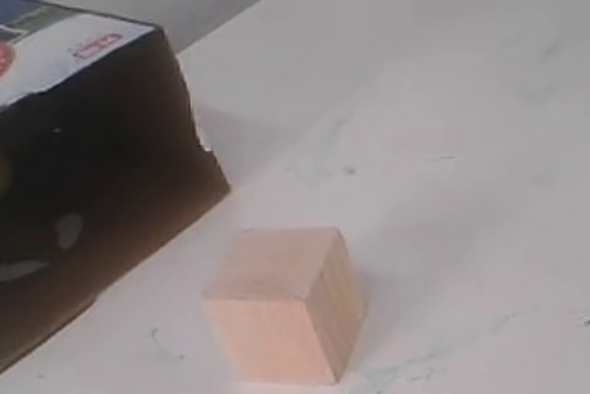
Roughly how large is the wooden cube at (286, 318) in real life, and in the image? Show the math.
Physical size ≈ 8.0 cm
Endpoints: (286, 230), (286, 383)
Size in pixels = 383 - 230 = 153 px
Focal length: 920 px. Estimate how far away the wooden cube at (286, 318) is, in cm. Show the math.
Distance = focal length * physical size / size in pixels = 920 * 8.0 / 153 = 48.1 cm
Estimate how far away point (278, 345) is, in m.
0.470
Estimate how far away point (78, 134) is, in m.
0.563
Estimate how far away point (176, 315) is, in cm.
56.6
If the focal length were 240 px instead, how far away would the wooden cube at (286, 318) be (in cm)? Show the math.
Distance = focal length * physical size / size in pixels = 240 * 8.0 / 153 = 12.5 cm
